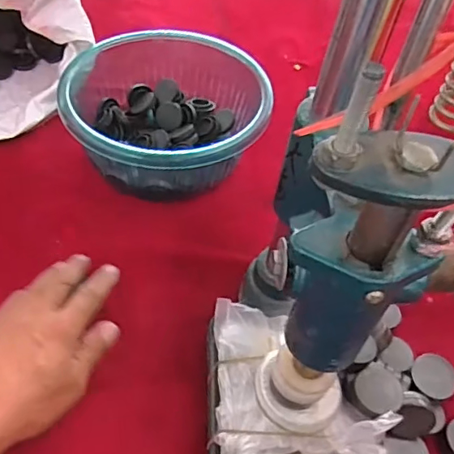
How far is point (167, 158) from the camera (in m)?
0.509
